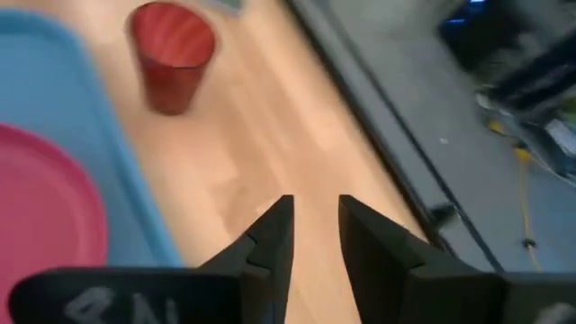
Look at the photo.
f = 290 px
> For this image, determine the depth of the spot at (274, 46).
51.8 centimetres
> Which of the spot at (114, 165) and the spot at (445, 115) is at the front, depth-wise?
The spot at (114, 165)
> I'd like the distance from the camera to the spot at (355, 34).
236.5 centimetres
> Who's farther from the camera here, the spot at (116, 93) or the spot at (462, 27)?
The spot at (462, 27)
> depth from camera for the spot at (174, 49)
35.6 centimetres
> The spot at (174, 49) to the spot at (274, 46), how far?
21.0 centimetres
